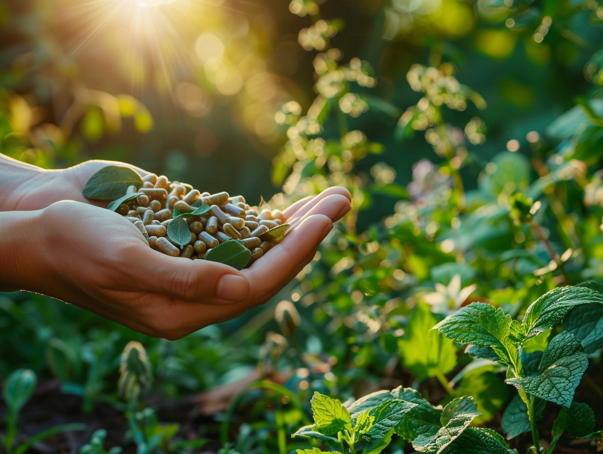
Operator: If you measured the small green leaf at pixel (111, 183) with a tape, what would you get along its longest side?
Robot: Approximately 0.036 m.
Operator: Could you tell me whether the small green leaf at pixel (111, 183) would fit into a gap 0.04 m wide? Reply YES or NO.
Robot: YES
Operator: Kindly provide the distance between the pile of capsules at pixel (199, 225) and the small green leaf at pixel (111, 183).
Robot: I'd say 0.068 m.
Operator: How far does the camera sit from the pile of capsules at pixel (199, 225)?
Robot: Somewhere near 0.361 m.
